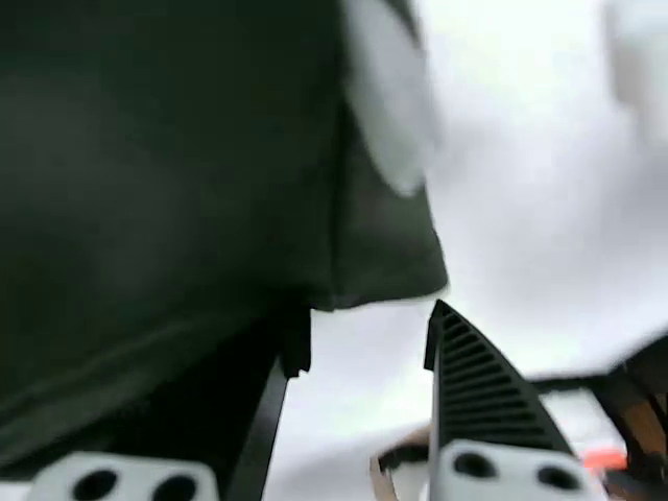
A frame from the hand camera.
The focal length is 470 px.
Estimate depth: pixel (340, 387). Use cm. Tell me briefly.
Around 17.8 cm.
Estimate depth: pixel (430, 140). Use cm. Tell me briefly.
Around 11.4 cm.
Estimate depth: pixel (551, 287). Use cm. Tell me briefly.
Around 16.0 cm.
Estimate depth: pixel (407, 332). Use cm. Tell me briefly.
Around 16.2 cm.
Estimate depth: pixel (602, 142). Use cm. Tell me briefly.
Around 12.5 cm.
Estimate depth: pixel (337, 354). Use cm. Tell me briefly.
Around 16.4 cm.
